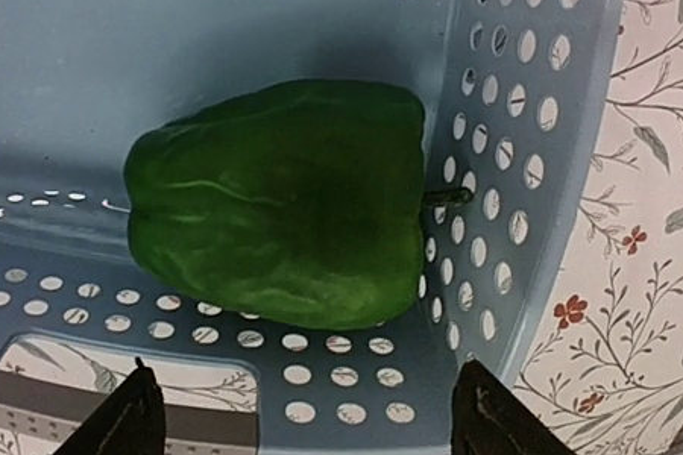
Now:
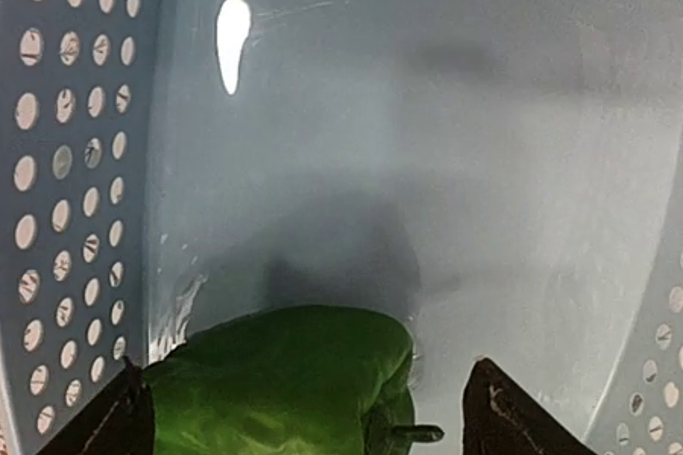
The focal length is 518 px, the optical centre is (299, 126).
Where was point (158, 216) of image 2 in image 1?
out of view
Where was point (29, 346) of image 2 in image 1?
out of view
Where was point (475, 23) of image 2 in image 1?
out of view
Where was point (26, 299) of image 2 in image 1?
out of view
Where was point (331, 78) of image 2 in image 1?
out of view
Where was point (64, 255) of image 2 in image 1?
out of view
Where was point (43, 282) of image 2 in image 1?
out of view
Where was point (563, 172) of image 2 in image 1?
out of view
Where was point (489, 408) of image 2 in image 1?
on the gripper
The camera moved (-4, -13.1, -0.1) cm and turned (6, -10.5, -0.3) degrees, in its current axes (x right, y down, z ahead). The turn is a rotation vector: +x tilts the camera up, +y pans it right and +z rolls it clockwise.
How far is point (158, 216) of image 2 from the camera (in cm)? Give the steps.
Same point in image 1: out of view, so can't triangulate
Depth by eye ≈ 18.0 cm
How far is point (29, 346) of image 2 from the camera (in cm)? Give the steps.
Same point in image 1: out of view, so can't triangulate
Depth by eye ≈ 11.6 cm
